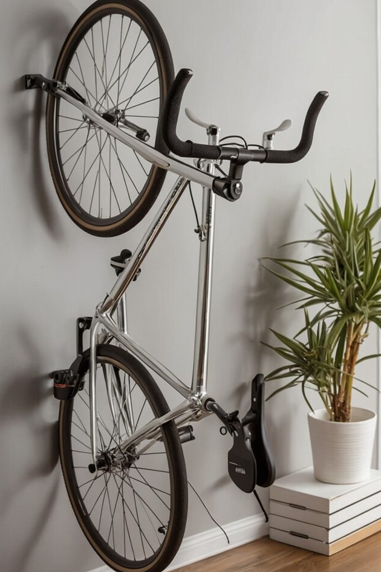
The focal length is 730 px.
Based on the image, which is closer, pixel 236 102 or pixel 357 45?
pixel 236 102

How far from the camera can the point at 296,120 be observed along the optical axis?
2.79 m

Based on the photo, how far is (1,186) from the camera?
199 cm

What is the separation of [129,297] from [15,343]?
41cm

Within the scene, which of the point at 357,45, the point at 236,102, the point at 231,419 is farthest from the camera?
the point at 357,45

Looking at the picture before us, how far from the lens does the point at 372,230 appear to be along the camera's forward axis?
320 cm

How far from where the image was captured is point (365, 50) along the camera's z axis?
311 cm

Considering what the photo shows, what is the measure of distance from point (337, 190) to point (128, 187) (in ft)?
3.74

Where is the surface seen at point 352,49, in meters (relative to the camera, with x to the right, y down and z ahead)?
(0.68, -0.99, 3.05)

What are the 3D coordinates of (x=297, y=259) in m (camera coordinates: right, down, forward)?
(0.42, -0.11, 2.90)

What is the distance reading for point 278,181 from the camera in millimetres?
2766

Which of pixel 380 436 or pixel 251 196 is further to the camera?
pixel 380 436

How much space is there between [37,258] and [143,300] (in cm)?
41

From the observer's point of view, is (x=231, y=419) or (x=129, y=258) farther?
(x=129, y=258)

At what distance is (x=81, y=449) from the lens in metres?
2.20

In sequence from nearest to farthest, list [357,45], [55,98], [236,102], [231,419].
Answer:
[231,419] → [55,98] → [236,102] → [357,45]

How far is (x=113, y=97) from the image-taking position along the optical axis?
219cm

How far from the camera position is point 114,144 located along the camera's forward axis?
2179 mm

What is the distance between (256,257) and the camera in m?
2.71

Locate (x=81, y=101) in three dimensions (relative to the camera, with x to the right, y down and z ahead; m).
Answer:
(-0.30, -0.50, 1.98)

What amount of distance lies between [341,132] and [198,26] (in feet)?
2.87

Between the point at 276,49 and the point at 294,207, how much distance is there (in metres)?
0.59

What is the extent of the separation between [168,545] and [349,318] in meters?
1.16
